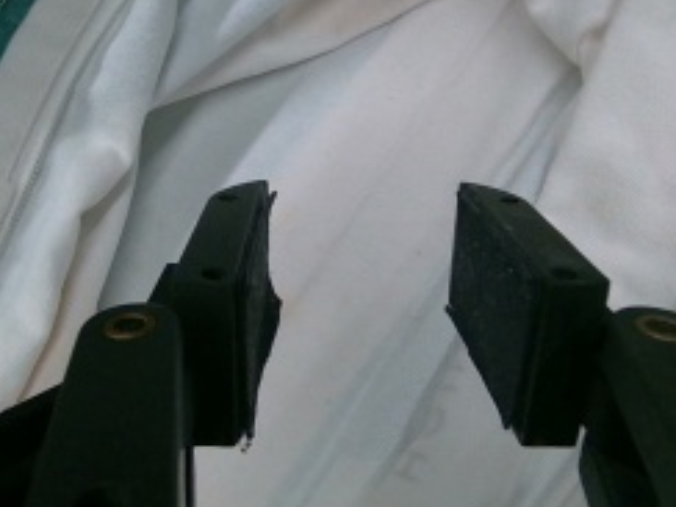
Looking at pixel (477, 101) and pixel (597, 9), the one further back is pixel (477, 101).
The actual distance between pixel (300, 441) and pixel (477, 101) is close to 126mm.
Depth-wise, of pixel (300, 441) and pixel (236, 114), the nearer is pixel (300, 441).
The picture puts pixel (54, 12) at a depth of 172mm.
